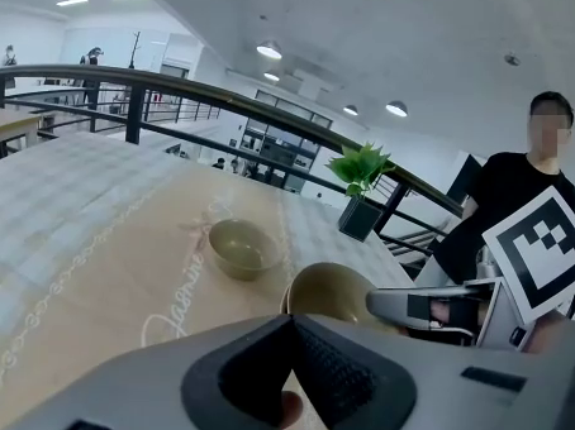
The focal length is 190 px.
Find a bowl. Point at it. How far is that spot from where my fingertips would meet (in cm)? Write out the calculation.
Where the fingertips would meet: pixel (303, 307), depth ~ 11.0 cm
Bowl: pixel (245, 252), depth ~ 32.6 cm
Ahead = object depth - fingertip depth = 32.6 - 11.0 = 21.6 cm
Right of the fingertips ~ -8.7 cm
Down from the fingertips ~ 0.3 cm
Distance = sqrt(ahead**2 + right**2 + down**2) = sqrt(21.6**2 + (-8.7)**2 + 0.3**2) = 23.3 cm
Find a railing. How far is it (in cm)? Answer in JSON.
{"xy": [141, 85], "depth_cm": 56.9}
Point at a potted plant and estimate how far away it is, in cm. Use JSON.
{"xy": [362, 166], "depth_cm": 45.7}
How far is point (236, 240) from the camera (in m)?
0.324
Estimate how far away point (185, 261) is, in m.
0.268
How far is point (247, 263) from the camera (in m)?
0.313
